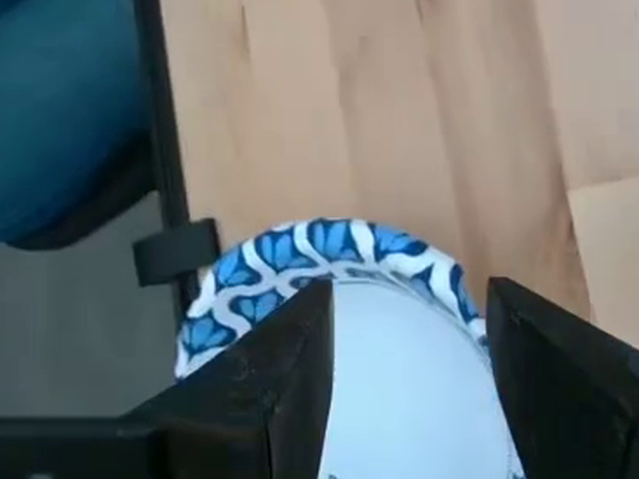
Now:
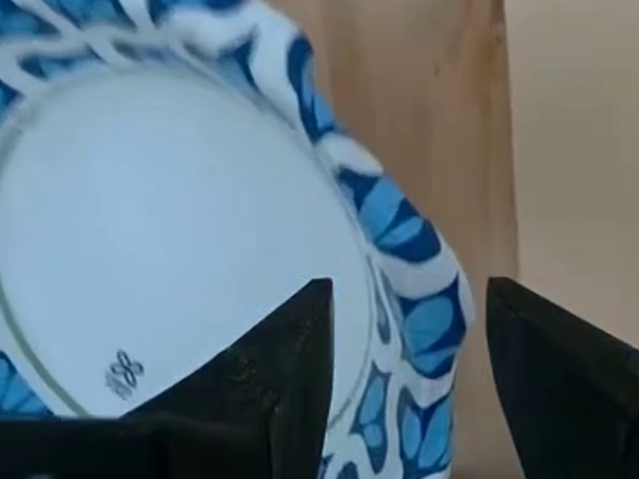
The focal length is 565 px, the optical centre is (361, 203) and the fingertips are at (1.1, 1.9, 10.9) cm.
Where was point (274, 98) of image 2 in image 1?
[442, 299]
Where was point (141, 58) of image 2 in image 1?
[359, 276]
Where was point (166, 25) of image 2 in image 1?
[382, 262]
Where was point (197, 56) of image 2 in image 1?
[397, 276]
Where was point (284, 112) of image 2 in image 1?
[449, 307]
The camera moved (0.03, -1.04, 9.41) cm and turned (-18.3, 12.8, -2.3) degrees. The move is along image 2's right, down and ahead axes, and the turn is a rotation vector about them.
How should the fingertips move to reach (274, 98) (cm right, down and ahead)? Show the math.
Match in image 1: (442, 299)
Lens distortion: small
With the camera's turn undone = (442, 299) rotated by (18.3, -12.8, 2.3) degrees = (314, 117)
Parallax in x = 314 − 274 = 40 px
Pixels from centre = 314 − 361 = -47 px
Depth = (focal length × move right − pixels from centre × move ahead) ÷ parallax = (565 × 0.03 − (-47) × 9.41) ÷ 40 = (16.95 − (-442.27)) ÷ 40 = 459.22 ÷ 40 = 11.5 cm
Right of the camera = (x − centre x) × depth ÷ focal length = (274 − 361) × 11.5 ÷ 565 = -1.8 cm
Down from the camera = (y − centre y) × depth ÷ focal length = (98 − 203) × 11.5 ÷ 565 = -2.1 cm
From the fingertips = (right, down, depth) − fingertips = (-1.8, -2.1, 11.5) − (1.1, 1.9, 10.9) = (-2.9, -4.0, 0.6) cm
Would closing now pinch that exact spot? no
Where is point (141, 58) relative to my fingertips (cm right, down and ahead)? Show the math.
Match in image 1: (359, 276)
Lens distortion: small
With the camera's turn undone = (359, 276) rotated by (18.3, -12.8, 2.3) degrees = (229, 90)
Parallax in x = 229 − 141 = 88 px
Pixels from centre = 229 − 361 = -132 px
Depth = (focal length × move right − pixels from centre × move ahead) ÷ parallax = (565 × 0.03 − (-132) × 9.41) ÷ 88 = (16.95 − (-1242.12)) ÷ 88 = 1259.07 ÷ 88 = 14.3 cm
Right of the camera = (x − centre x) × depth ÷ focal length = (141 − 361) × 14.3 ÷ 565 = -5.6 cm
Down from the camera = (y − centre y) × depth ÷ focal length = (58 − 203) × 14.3 ÷ 565 = -3.7 cm
From the fingertips = (right, down, depth) − fingertips = (-5.6, -3.7, 14.3) − (1.1, 1.9, 10.9) = (-6.7, -5.6, 3.4) cm
Would closing now pinch that exact spot? no
